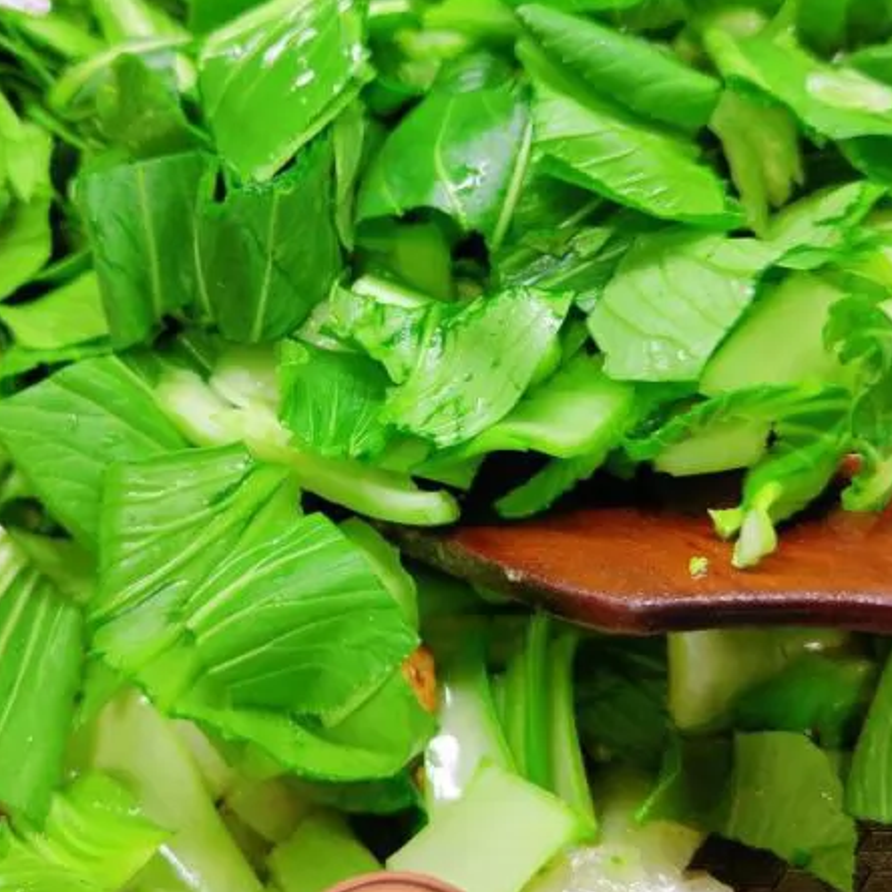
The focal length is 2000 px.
Input: depth of the green leafy vegetable at column 238, row 589
Output: 0.375 metres
Input: Tell me how wide the green leafy vegetable at column 238, row 589 is.
Output: 0.060 metres
